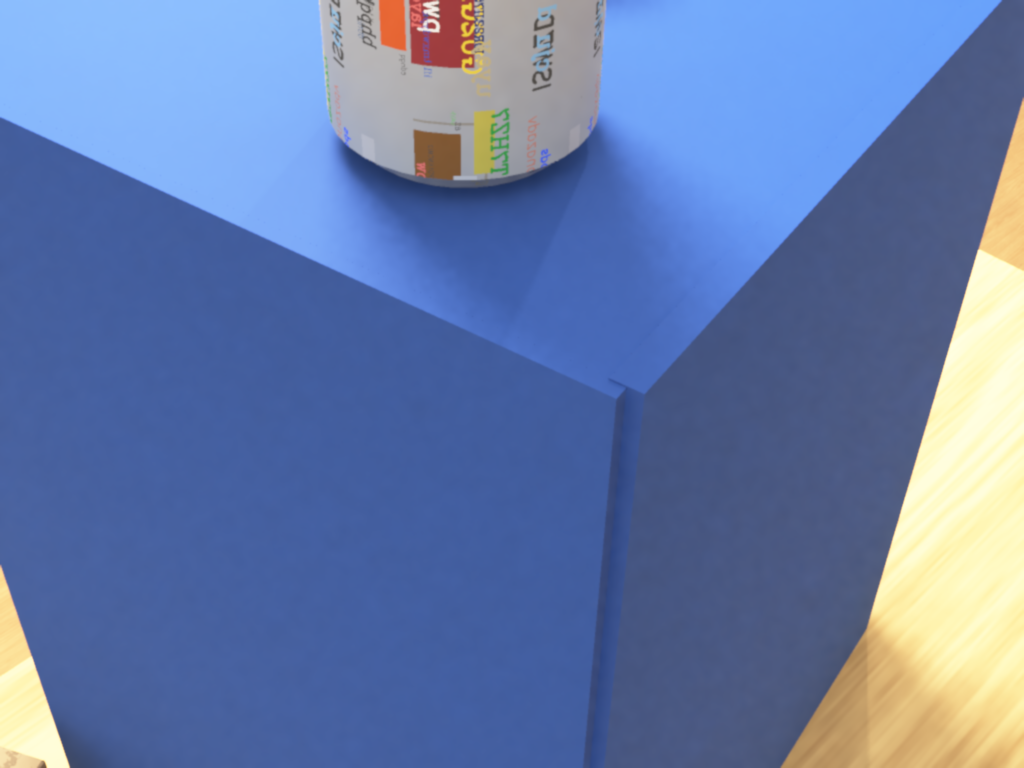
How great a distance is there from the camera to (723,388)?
0.297 metres

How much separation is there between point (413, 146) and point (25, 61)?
0.110 meters

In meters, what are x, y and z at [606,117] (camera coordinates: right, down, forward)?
(0.022, -0.061, 0.326)

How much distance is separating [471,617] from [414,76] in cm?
12.3

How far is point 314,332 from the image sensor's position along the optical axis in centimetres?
29.9

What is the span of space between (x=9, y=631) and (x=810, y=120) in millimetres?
1649

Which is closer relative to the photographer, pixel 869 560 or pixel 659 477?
pixel 659 477

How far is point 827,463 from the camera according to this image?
41.6cm

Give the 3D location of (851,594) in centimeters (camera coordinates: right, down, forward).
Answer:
(13.1, 8.1, 55.2)

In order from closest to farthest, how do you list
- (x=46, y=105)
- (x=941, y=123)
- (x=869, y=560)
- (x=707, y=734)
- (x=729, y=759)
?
(x=46, y=105) < (x=941, y=123) < (x=707, y=734) < (x=729, y=759) < (x=869, y=560)

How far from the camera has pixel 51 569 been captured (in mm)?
457

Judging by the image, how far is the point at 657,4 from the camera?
367 millimetres

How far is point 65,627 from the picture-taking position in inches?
18.86

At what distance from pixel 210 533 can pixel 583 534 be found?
0.436ft

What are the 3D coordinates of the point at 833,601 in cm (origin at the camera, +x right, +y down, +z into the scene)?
(11.7, 7.9, 52.3)

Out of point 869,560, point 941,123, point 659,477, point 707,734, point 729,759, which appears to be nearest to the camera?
point 659,477

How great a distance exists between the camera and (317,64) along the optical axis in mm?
342

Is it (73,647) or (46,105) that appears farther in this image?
(73,647)

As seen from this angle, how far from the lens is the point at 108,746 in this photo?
0.522m

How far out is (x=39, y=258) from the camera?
348mm

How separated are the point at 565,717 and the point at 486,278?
10.9 cm

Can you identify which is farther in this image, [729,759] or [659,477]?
[729,759]

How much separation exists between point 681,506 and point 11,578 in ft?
0.896
